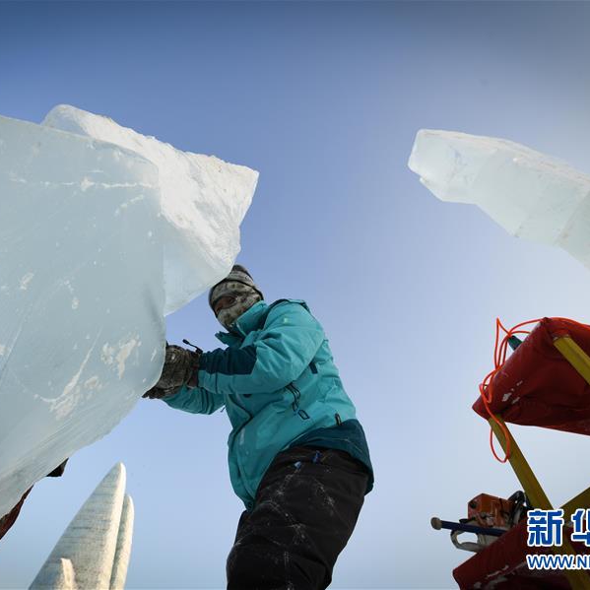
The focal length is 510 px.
Next, the distance between the translucent ice block at (x=182, y=201) and the camouflage glove at (x=175, y=371).
A) 0.5 m
B) 1.2 m
A) 0.5 m
Next, the distance between point (x=64, y=177) and point (x=550, y=200).
A) 6.2 m
B) 1.7 m
C) 4.0 m
D) 2.6 m
B) 1.7 m
Next, the distance between point (x=66, y=197) and point (x=32, y=329).
A) 0.5 m
B) 0.1 m
C) 0.3 m
D) 0.2 m
C) 0.3 m
farther from camera: the translucent ice block at (x=182, y=201) or point (x=550, y=200)?
A) the translucent ice block at (x=182, y=201)
B) point (x=550, y=200)
B) point (x=550, y=200)
Depth estimate for the camouflage glove at (x=175, y=371), please.
A) 0.4 m
B) 0.8 m
C) 1.6 m
C) 1.6 m
What's the range from the camera to point (x=64, y=177)?
A) 1.2 m
B) 2.4 m
A) 1.2 m
Point (x=32, y=329) is how far from the camera?
A) 1.8 m
B) 0.7 m
C) 0.4 m
D) 1.1 m
D) 1.1 m
